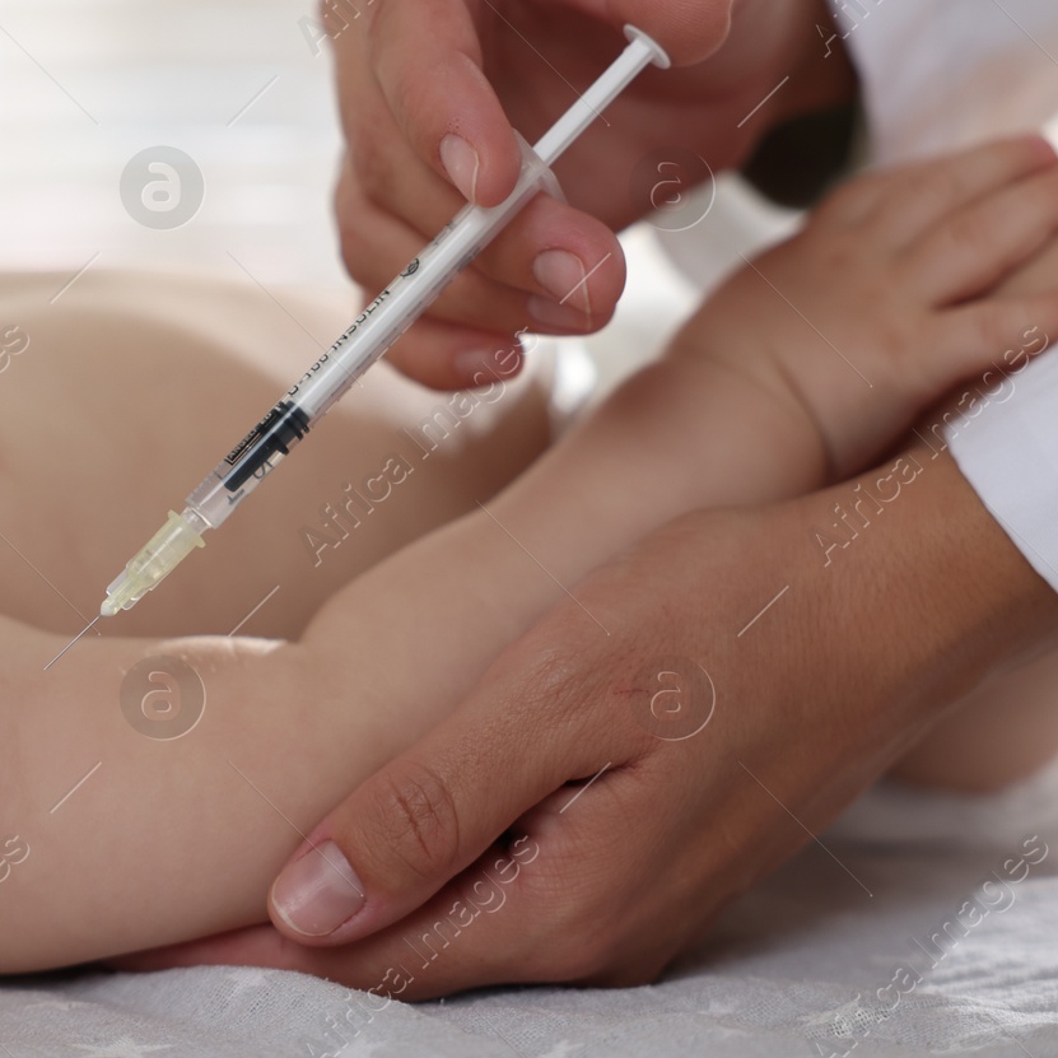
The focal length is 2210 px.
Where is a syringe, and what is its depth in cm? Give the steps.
Pixel: (369, 339)
Opposite edges: (105, 613), (651, 42)
Apparent size = √((651 - 105)² + (613 - 42)²) = 790 px
Actual size ≈ 12.0 cm
Distance from the camera = focal length · actual size / apparent size = 2210 · 12.0 / 790 = 33.6 cm
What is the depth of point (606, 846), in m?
0.314
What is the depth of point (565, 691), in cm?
31.6
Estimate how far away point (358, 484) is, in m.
0.400
